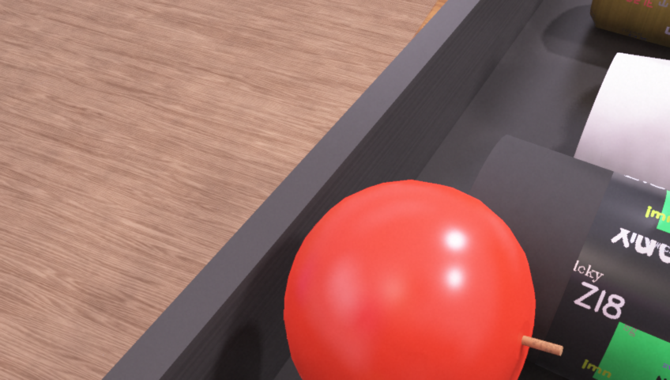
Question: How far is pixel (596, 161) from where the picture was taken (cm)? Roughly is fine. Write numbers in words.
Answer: Twenty-eight centimetres

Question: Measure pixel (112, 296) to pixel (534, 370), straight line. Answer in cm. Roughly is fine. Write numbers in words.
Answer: One hundred two centimetres

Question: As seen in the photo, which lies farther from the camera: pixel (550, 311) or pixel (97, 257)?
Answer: Pixel (97, 257)

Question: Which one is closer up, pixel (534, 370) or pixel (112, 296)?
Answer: Pixel (534, 370)

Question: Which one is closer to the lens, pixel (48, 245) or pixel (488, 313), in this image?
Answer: Pixel (488, 313)

